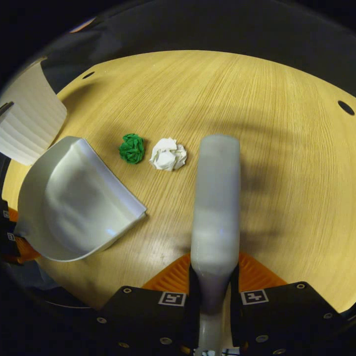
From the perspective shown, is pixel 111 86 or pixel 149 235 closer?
pixel 149 235

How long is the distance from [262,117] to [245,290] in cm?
22.9

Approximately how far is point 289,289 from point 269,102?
0.882 ft

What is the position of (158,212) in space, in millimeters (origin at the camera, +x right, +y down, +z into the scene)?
(-24, 45, 180)

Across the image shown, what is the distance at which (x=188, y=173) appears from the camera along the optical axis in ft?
0.608

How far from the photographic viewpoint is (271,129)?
17.7 cm

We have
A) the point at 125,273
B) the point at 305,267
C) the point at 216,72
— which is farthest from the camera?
the point at 216,72

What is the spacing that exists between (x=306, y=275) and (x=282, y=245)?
0.067 metres

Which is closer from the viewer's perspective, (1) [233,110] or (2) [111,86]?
(1) [233,110]

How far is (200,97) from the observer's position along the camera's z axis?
223 mm

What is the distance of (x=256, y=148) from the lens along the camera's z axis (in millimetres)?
174

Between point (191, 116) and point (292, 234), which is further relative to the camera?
point (191, 116)

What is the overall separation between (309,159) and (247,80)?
0.197m

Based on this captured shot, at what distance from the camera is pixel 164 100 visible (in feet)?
0.790

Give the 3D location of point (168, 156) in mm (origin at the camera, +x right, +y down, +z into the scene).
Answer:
(-12, -29, 181)

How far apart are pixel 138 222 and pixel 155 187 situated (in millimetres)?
53

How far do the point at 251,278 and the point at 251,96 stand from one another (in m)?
0.270

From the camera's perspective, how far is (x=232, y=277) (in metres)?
0.089

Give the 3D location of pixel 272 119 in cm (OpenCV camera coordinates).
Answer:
(13.2, -9.9, 18.2)

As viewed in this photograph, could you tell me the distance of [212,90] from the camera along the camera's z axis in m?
0.223

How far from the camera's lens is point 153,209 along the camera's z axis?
18.3 centimetres

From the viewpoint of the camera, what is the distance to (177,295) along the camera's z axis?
0.067 metres

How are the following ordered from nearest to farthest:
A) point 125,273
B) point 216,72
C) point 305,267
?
1. point 305,267
2. point 125,273
3. point 216,72
